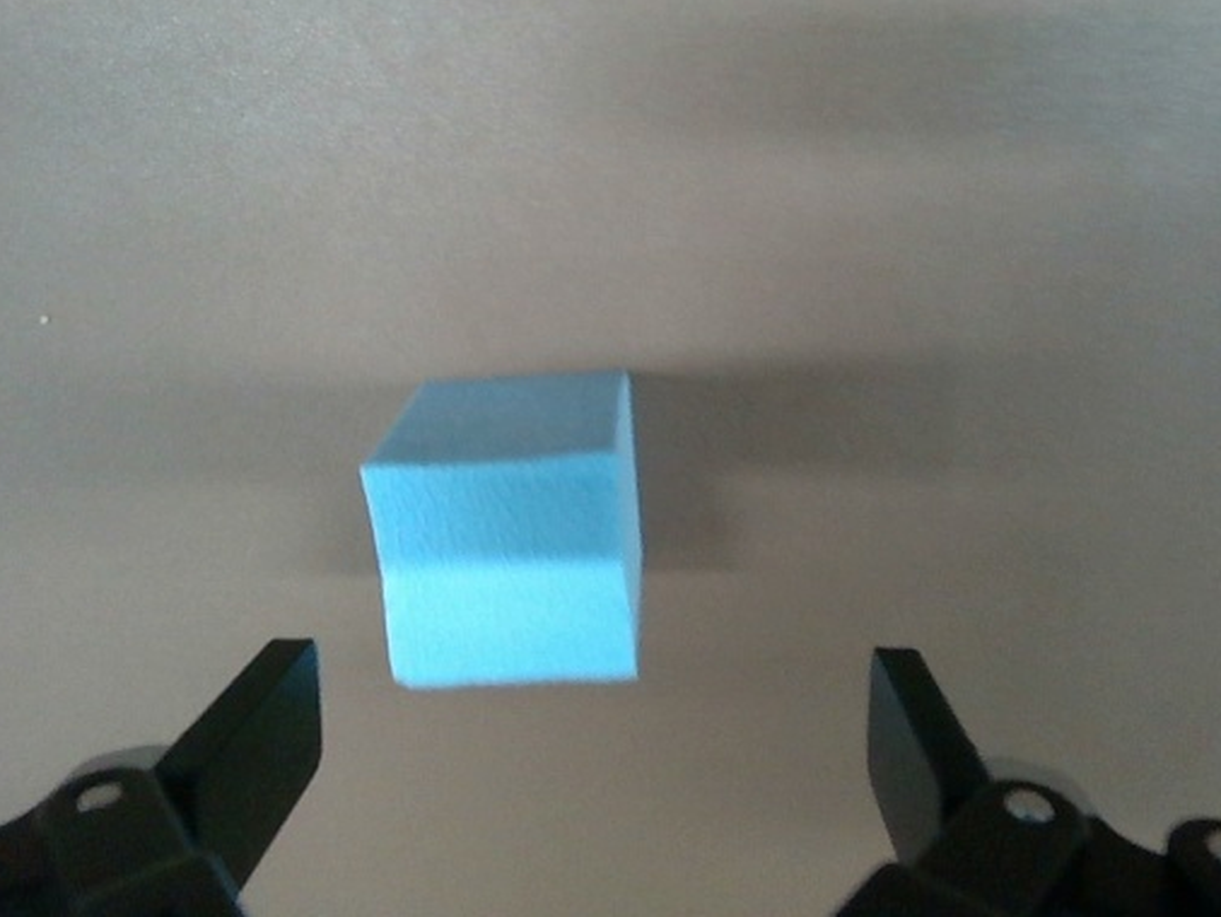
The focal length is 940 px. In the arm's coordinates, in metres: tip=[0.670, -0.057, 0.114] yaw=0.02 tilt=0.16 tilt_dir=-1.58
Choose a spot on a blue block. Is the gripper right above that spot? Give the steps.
Blue block: at (507, 529)
Going straight down, the gripper lands at: (609, 565)
Error right in the image ≈ -0.023 m
Error up in the image ≈ 0.009 m
Image right, in the arm's axes = (cos(yaw), sin(yaw)) = (cos(0.02), sin(0.02)) = (1.000, 0.020)
Image up, in the arm's axes = (-sin(yaw), cos(yaw)) = (-0.020, 1.000)
Move = error right × image right + error up × image up = -0.023 × (1.000, 0.020) + 0.009 × (-0.020, 1.000) = (-0.023, 0.009) m
Target = tip + move = (0.670, -0.057) + (-0.023, 0.009) = (0.647, -0.048) m
Distance to move = √((-0.023)² + 0.009²) = 0.025 m
Lined up (within 0.02 m)? 0.025 ≥ 0.02, so no
